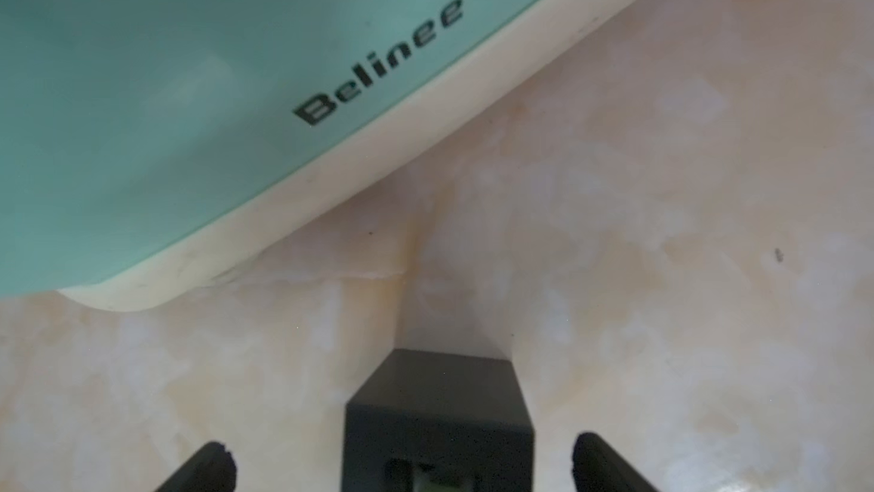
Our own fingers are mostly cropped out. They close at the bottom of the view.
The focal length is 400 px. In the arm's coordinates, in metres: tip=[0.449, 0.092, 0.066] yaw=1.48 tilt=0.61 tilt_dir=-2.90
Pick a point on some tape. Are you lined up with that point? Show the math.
Tape: pixel (438, 421)
Going straight down, the gripper lands at: (404, 462)
Gap right in the image ≈ 0.009 m
Gap up in the image ≈ 0.011 m
Image right, in the arm's axes = (cos(yaw), sin(yaw)) = (cos(1.48), sin(1.48)) = (0.091, 0.996)
Image up, in the arm's axes = (-sin(yaw), cos(yaw)) = (-0.996, 0.091)
Move = gap right × image right + gap up × image up = 0.009 × (0.091, 0.996) + 0.011 × (-0.996, 0.091) = (-0.010, 0.010) m
New position = tip + move = (0.449, 0.092) + (-0.010, 0.010) = (0.439, 0.102) m
Distance to move = √((-0.010)² + 0.010²) = 0.014 m
Lined up (within 0.02 m)? 0.014 < 0.02, so yes
